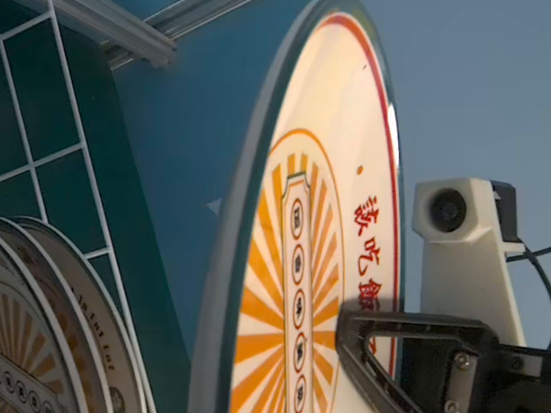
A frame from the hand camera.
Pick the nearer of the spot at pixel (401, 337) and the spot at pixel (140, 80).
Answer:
the spot at pixel (401, 337)
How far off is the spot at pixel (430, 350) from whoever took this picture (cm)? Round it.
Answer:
approximately 27 centimetres
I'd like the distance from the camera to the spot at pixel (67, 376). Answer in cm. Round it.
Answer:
approximately 24 centimetres
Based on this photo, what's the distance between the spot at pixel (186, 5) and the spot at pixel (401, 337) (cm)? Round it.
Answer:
approximately 61 centimetres
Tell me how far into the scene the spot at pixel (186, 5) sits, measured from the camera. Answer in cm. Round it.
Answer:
approximately 74 centimetres
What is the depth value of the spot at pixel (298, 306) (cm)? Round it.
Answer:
approximately 17 centimetres
